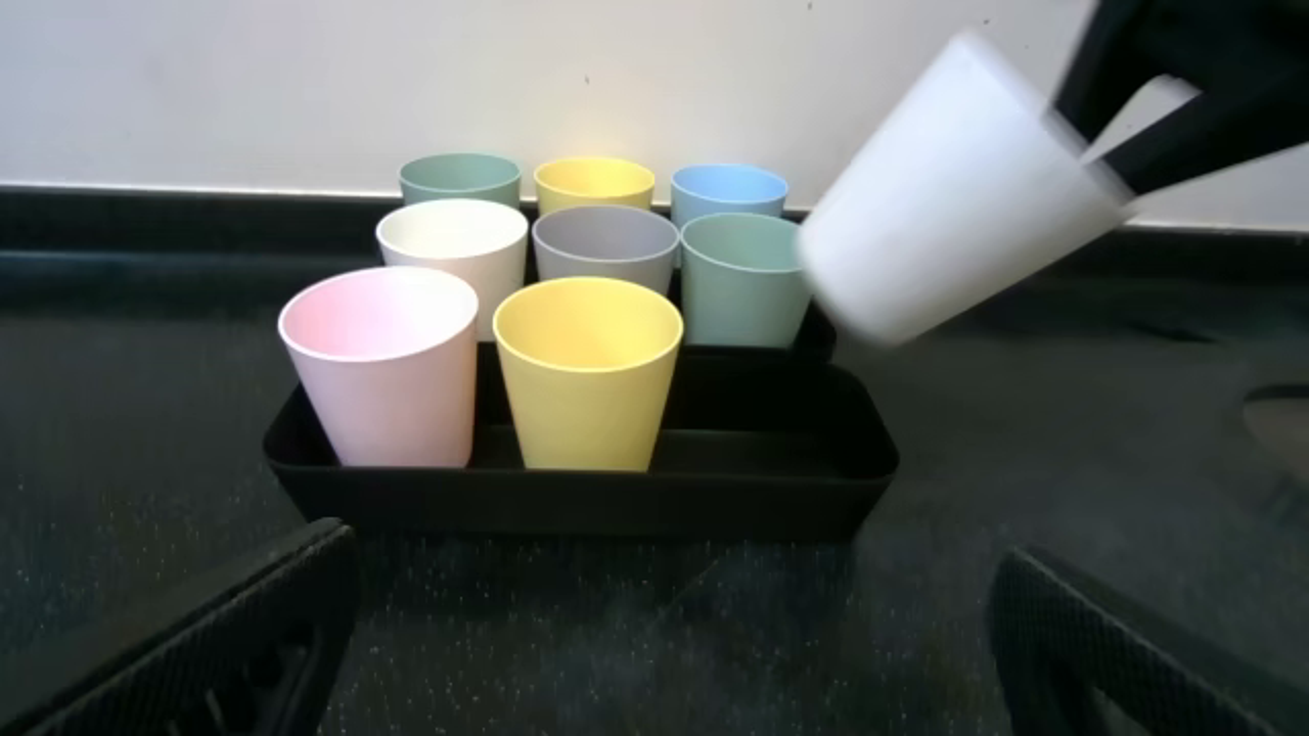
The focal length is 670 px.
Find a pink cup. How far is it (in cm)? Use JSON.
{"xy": [383, 364], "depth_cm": 23.9}
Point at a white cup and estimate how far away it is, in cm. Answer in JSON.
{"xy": [958, 185], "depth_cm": 18.2}
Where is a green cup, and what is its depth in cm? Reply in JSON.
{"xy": [743, 277], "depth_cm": 31.8}
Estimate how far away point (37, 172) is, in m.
0.460
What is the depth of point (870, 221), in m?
0.203
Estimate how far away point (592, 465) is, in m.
0.268
